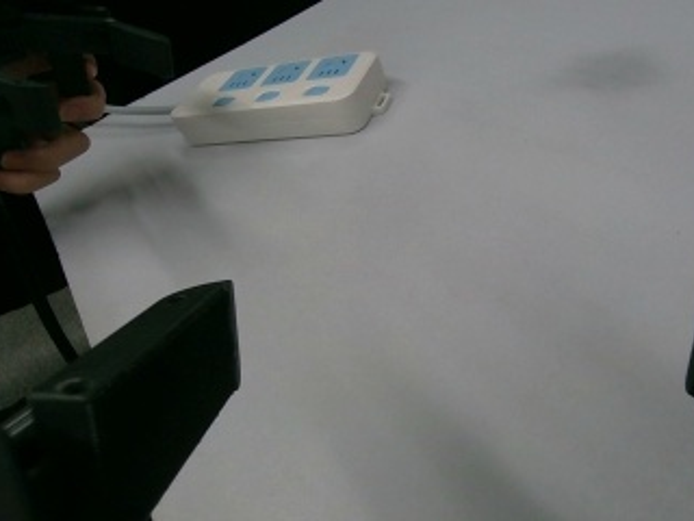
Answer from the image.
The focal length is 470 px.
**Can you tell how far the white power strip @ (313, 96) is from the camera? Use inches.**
12.6 inches

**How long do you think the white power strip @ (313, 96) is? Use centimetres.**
16.9 centimetres

